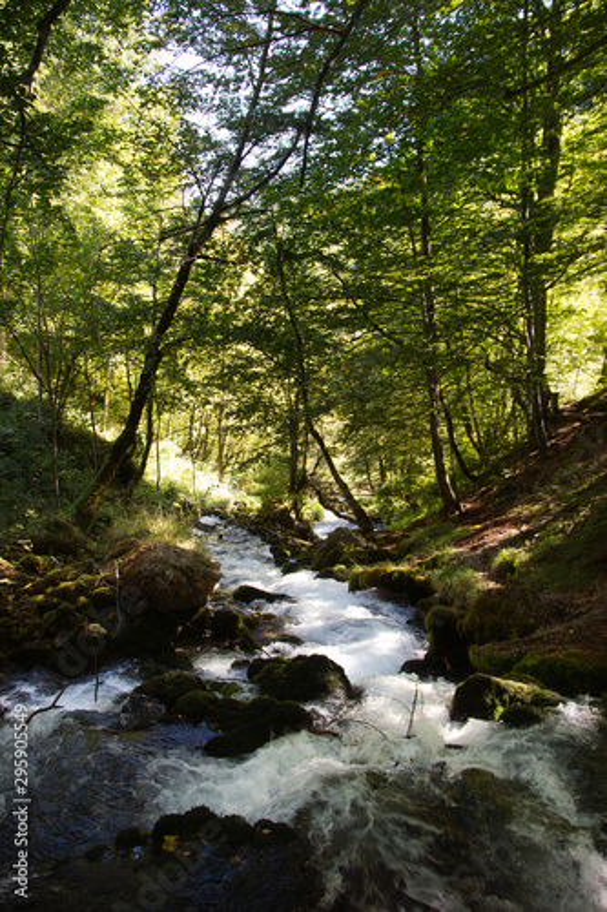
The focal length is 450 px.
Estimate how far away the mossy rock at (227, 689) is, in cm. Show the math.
Edges: (208, 685), (242, 688)
Physical size ≈ 39.3 cm
Apparent size = √((242 - 208)² + (688 - 685)²) = 34 px
Distance = focal length · physical size / apparent size = 450 · 39.3 / 34 = 520.1 cm
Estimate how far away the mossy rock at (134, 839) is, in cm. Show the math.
Edges: (114, 842), (149, 835)
Physical size ≈ 24.3 cm
Apparent size = √((149 - 114)² + (842 - 835)²) = 36 px
Distance = focal length · physical size / apparent size = 450 · 24.3 / 36 = 303.8 cm
